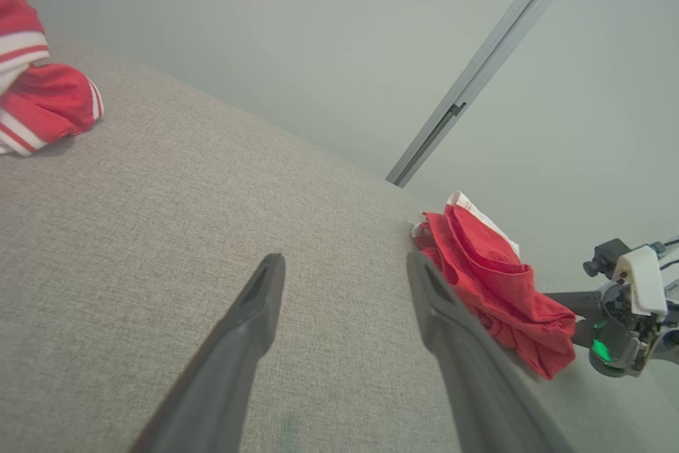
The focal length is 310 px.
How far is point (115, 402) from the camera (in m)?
0.130
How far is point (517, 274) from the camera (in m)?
0.273
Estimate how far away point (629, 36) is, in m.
0.623
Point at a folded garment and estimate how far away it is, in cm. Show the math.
Pixel: (491, 270)
Edge pixels: (439, 214), (567, 365)
Span in the image = √((567 − 439)² + (365 − 214)²) = 198 px
Actual span ≈ 18.6 cm
Distance = focal length × actual span / span in the image = 310 × 18.6 / 198 = 29.1 cm
